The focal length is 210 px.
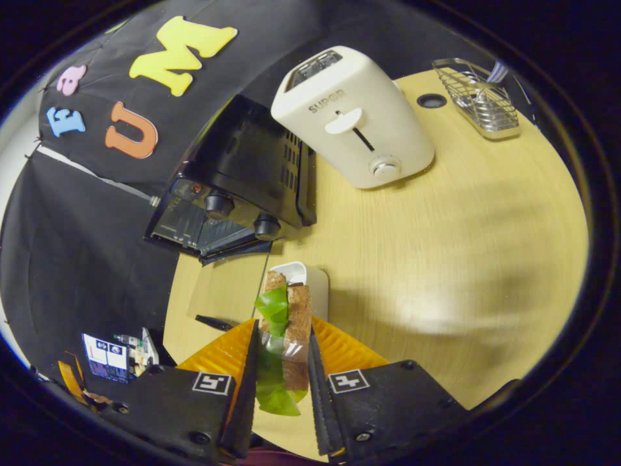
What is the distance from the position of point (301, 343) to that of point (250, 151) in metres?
0.260

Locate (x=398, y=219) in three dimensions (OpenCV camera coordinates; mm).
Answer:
(111, -19, 244)

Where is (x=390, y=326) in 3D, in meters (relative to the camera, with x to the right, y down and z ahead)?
(0.090, 0.110, 0.190)

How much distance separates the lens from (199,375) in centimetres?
5.4

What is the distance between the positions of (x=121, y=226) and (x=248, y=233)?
1.058 m

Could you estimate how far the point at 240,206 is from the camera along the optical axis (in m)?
0.240

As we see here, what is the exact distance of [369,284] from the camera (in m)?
0.231

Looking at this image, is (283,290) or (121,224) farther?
(121,224)

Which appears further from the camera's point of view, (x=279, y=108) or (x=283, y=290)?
(x=279, y=108)

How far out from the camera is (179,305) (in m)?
0.633

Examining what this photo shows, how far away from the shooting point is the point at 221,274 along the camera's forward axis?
0.457 meters

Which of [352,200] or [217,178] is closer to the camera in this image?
[217,178]

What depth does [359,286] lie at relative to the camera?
0.238 meters

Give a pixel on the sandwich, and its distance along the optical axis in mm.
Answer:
[286,323], 109 mm

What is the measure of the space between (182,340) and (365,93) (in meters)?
0.798

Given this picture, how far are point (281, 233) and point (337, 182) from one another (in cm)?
13.5

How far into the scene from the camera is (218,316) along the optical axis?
0.397 metres

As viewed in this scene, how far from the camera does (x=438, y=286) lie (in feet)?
0.583
